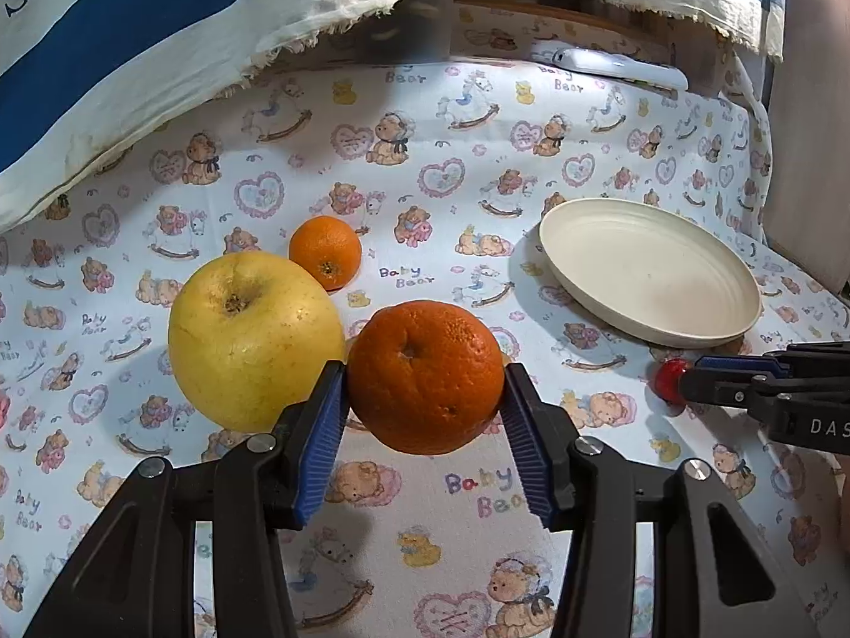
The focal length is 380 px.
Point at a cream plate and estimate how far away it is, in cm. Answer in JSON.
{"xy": [646, 269], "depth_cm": 27.7}
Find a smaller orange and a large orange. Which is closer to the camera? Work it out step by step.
Smaller orange: pixel (327, 250), depth: about 24.5 cm
Large orange: pixel (424, 368), depth: about 10.3 cm
Comparison: 10.3 < 24.5
Answer: large orange
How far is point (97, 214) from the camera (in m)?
0.21
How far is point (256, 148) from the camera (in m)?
0.23
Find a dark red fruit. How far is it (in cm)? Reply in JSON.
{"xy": [670, 371], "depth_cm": 17.7}
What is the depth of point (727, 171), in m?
0.37
